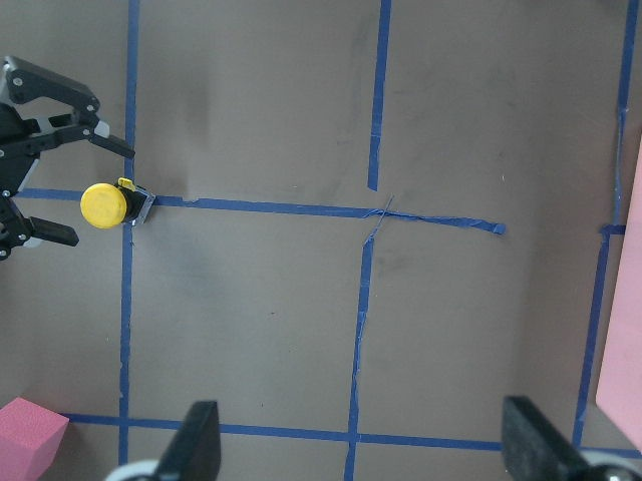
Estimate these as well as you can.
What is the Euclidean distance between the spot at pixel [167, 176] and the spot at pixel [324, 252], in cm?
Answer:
17.4 cm.
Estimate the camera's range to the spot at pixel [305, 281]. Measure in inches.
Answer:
18.6 in.
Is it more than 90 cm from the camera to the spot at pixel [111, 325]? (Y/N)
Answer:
N.
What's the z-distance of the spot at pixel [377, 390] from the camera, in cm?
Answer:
48.5 cm.
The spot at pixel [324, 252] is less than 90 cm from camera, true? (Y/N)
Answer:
Y.
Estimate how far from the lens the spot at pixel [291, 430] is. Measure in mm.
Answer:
492 mm.
